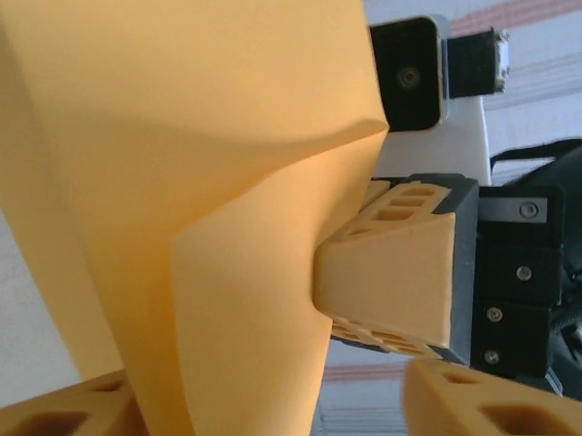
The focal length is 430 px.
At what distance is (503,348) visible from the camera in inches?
5.74

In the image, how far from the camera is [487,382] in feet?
0.255

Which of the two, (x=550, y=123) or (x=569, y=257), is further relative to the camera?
(x=550, y=123)

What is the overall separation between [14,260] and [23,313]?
3.2 centimetres

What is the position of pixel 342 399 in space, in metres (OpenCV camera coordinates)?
(0.093, 0.333, 0.774)

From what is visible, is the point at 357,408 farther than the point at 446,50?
Yes

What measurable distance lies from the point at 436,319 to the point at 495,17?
0.613 meters

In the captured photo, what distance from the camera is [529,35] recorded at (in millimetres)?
578

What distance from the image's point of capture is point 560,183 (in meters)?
0.201

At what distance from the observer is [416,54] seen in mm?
158

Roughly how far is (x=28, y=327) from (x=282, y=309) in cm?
22.2

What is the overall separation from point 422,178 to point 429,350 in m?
0.063

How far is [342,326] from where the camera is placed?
0.118m

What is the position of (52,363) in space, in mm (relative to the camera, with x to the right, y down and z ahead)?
(-148, 91, 255)

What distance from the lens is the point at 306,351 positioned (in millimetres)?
99

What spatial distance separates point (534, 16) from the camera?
1.878 ft

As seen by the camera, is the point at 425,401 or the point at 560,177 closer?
the point at 425,401
